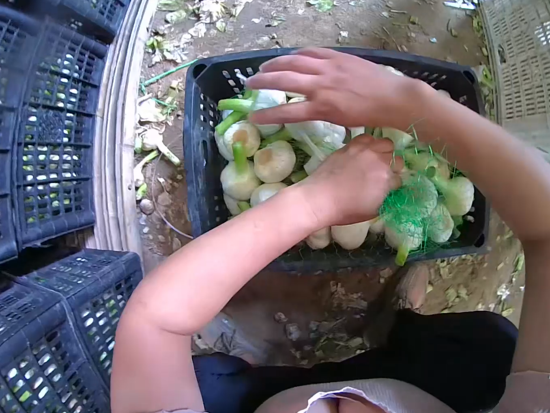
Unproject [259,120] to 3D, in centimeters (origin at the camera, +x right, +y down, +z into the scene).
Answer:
(-1.6, -8.5, 23.9)

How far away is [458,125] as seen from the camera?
154mm

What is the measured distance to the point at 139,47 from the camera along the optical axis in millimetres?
427

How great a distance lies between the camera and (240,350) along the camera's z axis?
0.494m

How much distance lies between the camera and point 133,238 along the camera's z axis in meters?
0.489

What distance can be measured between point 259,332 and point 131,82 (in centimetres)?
66.8

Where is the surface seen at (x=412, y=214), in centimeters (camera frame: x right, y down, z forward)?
(17.0, 0.8, 28.0)

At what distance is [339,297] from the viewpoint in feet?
1.803

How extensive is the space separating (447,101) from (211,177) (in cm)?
31.9

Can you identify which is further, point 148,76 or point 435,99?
point 148,76

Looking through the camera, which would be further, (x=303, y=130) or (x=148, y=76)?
(x=148, y=76)

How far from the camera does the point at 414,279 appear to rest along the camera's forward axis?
1.595 feet

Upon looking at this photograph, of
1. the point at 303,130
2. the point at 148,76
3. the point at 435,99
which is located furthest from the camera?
the point at 148,76

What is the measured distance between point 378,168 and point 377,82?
0.259 ft

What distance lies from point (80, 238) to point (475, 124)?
762 mm

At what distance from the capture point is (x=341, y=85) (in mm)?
197

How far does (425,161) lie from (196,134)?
1.018 feet

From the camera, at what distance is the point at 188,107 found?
30.5cm

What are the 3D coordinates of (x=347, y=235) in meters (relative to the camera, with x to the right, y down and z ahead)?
(0.092, 0.036, 0.308)

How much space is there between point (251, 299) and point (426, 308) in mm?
462

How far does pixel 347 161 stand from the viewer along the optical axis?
22.5 cm

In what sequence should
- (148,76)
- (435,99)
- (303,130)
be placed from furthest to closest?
1. (148,76)
2. (303,130)
3. (435,99)
